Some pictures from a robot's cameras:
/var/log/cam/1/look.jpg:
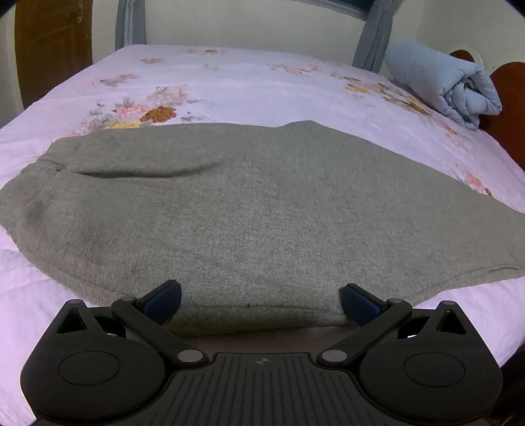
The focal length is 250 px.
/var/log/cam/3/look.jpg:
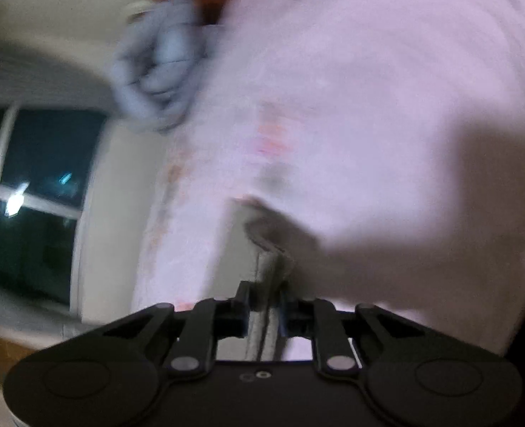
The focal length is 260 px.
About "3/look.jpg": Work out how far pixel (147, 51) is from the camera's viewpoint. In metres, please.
The camera is 0.747 m from pixel (147, 51).

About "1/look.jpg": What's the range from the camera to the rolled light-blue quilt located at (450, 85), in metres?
I'd estimate 0.692 m.

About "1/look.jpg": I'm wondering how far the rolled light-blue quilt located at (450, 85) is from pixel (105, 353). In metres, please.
Just about 1.257 m.

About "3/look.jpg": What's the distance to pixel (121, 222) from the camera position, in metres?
1.731 m or so.

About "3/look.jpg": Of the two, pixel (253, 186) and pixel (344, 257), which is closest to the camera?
Pretty sure it's pixel (344, 257).

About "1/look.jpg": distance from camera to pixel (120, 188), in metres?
Pixel (120, 188) sits about 0.188 m away.

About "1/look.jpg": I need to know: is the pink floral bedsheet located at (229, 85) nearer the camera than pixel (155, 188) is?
nope

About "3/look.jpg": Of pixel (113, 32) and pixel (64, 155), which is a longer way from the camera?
Pixel (64, 155) is deeper.

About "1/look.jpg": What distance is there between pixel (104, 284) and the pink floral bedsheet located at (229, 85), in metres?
About 0.472 m apart.

